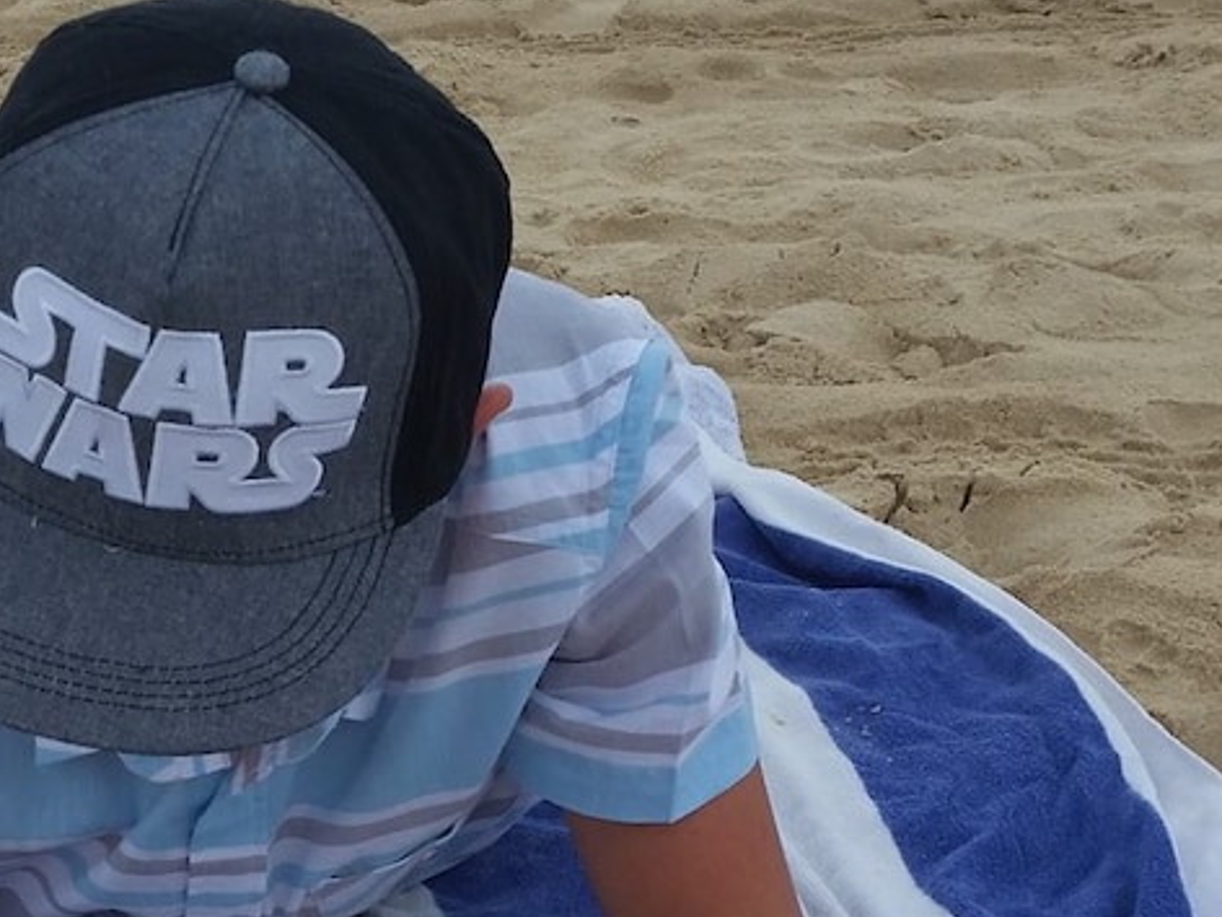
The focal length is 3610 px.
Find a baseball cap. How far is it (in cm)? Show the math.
Position in the image: (179, 379)
Opposite edges: (19, 726), (345, 22)
Size in pixels = √((345 − 19)² + (726 − 22)²) = 776 px
Actual size ≈ 21.9 cm
Depth = focal length × actual size ÷ size in pixels = 3610 × 21.9 ÷ 776 = 101.9 cm
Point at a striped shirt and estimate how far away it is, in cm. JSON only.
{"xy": [291, 819], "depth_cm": 118.8}
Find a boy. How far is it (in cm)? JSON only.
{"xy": [223, 687], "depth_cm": 102.1}
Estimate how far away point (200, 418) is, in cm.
99.5
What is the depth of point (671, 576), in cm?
112.9
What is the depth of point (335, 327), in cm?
99.3
